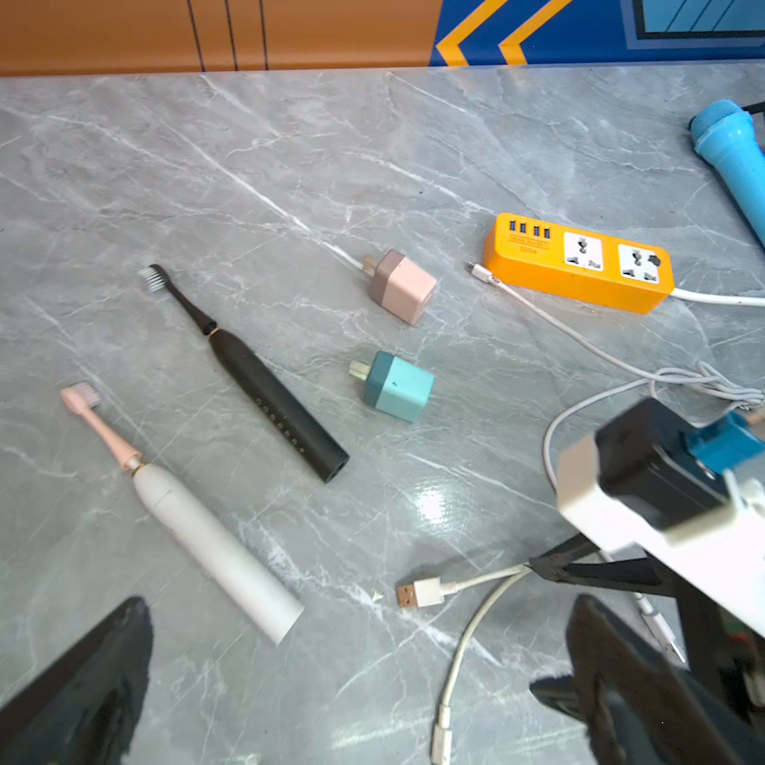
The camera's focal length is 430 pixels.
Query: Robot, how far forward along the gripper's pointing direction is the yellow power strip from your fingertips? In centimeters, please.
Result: Roughly 30.8 cm ahead of the tips.
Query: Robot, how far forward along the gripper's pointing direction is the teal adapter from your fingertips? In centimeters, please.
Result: Roughly 20.0 cm ahead of the tips.
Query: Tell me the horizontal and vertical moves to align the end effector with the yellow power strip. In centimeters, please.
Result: Adjust 18.5 cm to the right and 0.1 cm up.
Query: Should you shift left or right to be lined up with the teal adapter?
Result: Hmm, right.
